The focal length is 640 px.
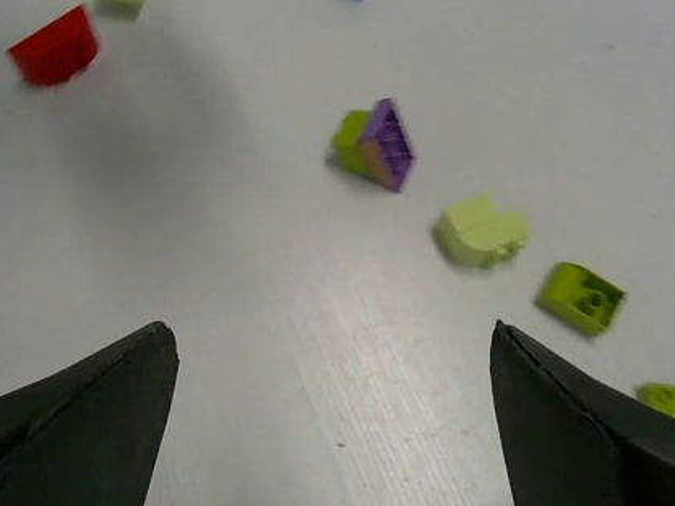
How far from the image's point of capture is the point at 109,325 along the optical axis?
0.408 metres

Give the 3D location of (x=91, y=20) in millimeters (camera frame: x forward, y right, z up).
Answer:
(494, -188, 178)

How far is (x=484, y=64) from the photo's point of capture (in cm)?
50.4

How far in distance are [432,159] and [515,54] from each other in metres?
0.124

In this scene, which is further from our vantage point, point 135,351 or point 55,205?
point 55,205

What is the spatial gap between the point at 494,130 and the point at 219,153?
0.205 m

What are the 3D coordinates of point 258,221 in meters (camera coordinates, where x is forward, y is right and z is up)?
(0.441, -0.054, 0.022)

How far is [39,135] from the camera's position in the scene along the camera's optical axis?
0.455 metres

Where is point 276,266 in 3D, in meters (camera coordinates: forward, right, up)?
(0.430, -0.041, -0.009)

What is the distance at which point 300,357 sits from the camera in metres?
0.408

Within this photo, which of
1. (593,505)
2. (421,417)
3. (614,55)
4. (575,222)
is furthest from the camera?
(614,55)

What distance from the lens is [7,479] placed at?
0.261ft

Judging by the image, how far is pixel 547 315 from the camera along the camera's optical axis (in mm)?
429

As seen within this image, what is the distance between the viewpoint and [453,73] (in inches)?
19.62

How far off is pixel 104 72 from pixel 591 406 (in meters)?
0.464

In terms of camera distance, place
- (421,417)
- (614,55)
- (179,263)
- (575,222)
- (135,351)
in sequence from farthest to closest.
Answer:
(614,55), (575,222), (179,263), (421,417), (135,351)

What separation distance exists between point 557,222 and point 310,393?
8.47 inches

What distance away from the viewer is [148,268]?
424 mm

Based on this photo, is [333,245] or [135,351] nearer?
[135,351]

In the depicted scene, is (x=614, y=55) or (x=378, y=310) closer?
(x=378, y=310)

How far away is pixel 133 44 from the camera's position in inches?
19.23

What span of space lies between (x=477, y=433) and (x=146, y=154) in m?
0.295

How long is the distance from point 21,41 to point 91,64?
4.9cm
